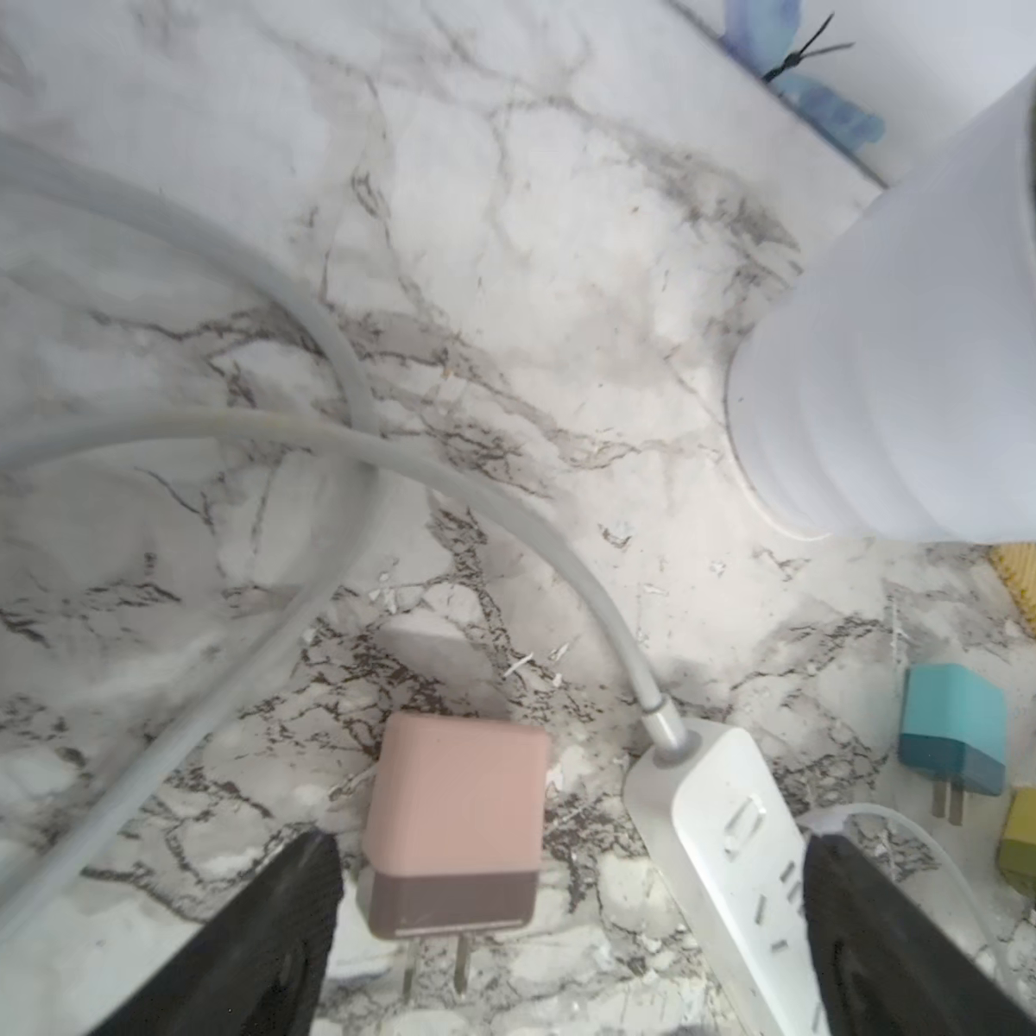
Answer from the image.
Facing the camera, which way do I nudge the pink charger so it gets nearer the white power strip, my left or right? Left.
Suppose the camera faces due south. Is the white power strip on the west or east side of the pink charger? West.
